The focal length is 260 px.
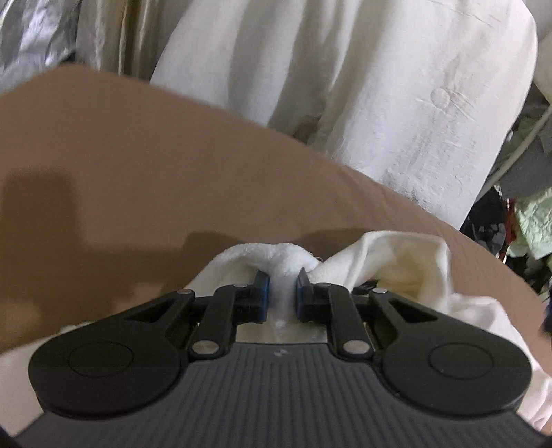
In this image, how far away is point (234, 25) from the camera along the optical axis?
340mm

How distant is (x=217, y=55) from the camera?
374 mm

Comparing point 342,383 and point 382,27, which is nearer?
point 342,383

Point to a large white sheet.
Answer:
[362,86]

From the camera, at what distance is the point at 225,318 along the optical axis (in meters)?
0.079

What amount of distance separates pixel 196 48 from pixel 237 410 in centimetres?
50.3

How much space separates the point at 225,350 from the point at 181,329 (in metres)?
0.023

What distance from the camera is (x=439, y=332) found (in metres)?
0.064

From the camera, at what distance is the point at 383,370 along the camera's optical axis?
0.054 meters

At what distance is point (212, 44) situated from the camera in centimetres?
36.1

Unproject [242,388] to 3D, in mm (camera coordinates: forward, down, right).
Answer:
(50, 37, -9)

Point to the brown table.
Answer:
[138,165]

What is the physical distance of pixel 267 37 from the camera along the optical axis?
33.4 cm

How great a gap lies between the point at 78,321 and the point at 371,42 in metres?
0.452

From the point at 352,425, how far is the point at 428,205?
591 millimetres

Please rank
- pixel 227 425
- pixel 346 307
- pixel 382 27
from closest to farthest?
pixel 227 425
pixel 346 307
pixel 382 27

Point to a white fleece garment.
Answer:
(390,262)

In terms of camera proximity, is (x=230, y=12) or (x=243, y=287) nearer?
(x=243, y=287)

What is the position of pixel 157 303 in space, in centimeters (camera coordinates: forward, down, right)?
(8.7, 2.9, -4.7)

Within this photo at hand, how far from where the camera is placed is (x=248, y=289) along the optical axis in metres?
0.105
